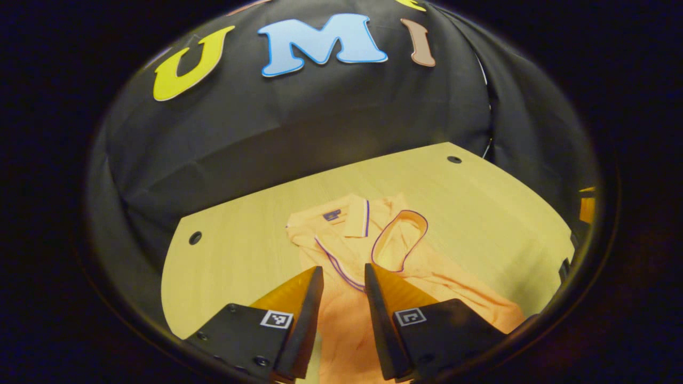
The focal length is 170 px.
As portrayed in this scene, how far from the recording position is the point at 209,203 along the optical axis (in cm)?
48.1

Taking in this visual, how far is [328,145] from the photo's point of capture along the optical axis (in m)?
0.518

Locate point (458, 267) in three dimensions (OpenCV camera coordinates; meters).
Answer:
(0.183, 0.128, 0.197)

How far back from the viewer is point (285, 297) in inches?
3.49

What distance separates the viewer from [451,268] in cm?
20.1

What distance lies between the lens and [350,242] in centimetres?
29.6

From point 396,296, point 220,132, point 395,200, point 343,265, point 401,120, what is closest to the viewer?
point 396,296

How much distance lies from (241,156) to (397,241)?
48.9 cm

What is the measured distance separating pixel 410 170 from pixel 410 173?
0.053ft

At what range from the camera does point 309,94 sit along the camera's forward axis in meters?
0.410

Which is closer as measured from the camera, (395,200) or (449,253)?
(449,253)

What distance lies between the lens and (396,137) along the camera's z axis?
1.873ft

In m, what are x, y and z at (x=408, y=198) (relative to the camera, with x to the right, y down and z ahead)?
(0.159, 0.009, 0.383)

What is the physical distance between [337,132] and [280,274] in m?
0.464

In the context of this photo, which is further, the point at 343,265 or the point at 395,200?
the point at 395,200

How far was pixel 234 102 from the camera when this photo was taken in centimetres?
35.2

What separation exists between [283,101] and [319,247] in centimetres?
44.3

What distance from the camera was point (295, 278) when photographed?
118mm

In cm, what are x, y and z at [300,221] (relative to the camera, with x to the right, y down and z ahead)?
(-9.0, 6.5, 36.2)

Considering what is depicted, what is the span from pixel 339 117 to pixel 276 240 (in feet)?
1.406

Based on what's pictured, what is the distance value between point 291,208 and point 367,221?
202 mm

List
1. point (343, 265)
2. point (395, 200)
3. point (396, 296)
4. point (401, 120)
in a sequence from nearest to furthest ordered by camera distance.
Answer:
point (396, 296), point (343, 265), point (395, 200), point (401, 120)

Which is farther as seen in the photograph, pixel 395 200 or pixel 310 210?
pixel 310 210
